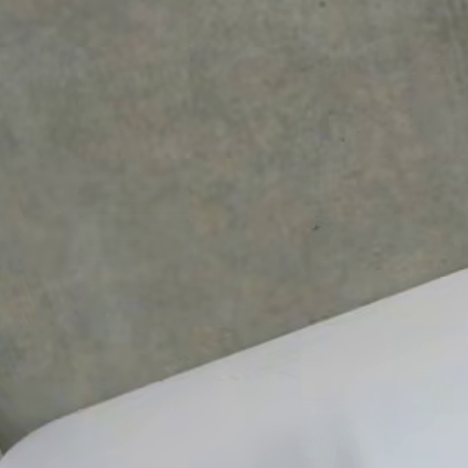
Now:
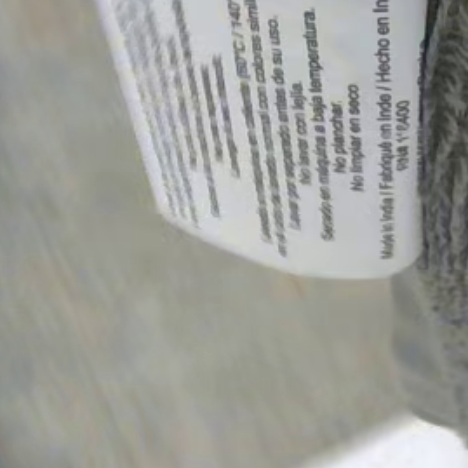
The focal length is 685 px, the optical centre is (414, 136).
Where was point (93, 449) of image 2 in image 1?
[32, 330]
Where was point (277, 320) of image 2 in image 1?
[192, 249]
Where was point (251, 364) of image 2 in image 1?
[167, 280]
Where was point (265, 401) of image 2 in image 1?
[175, 308]
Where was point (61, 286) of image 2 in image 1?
[15, 203]
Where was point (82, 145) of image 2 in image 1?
[42, 90]
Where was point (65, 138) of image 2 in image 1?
[27, 83]
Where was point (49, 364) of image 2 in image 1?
[0, 262]
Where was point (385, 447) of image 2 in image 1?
[265, 355]
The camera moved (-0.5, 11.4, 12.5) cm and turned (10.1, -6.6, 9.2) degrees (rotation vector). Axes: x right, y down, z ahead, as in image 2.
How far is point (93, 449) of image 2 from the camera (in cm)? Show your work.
In image 1: (32, 330)
Lens distortion: small
Corrected for the turn = (32, 330) rotated by (-10.1, 6.6, -9.2) degrees = (151, 509)
Parallax in y = 509 - 449 = 60 px
Pixels from centre = 509 - 136 = 373 px
Depth = (focal length × move down - pixels from centre × move ahead) / parallax = (685 × 11.4 - 373 × 12.5) / 60 = (7809 - 4662.5) / 60 = 3146.5 / 60 = 52.4 cm
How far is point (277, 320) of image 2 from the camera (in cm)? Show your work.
In image 1: (192, 249)
Lens distortion: small
Corrected for the turn = (192, 249) rotated by (-10.1, 6.6, -9.2) degrees = (298, 402)
Parallax in y = 402 - 320 = 82 px
Pixels from centre = 402 - 136 = 266 px
Depth = (focal length × move down - pixels from centre × move ahead) / parallax = (685 × 11.4 - 266 × 12.5) / 82 = (7809 - 3325) / 82 = 4484 / 82 = 54.7 cm
